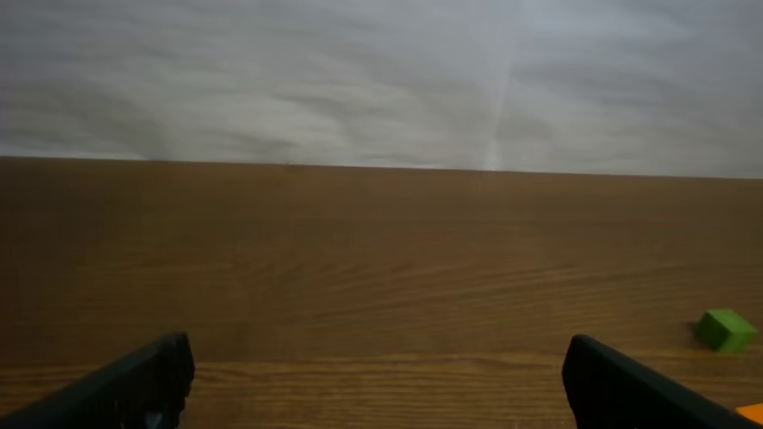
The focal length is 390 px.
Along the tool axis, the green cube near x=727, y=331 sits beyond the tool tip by 7.9 inches.
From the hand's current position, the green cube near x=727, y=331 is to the right.
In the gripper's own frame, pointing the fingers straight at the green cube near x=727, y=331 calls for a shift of 11.6 inches right and 6.4 inches down.
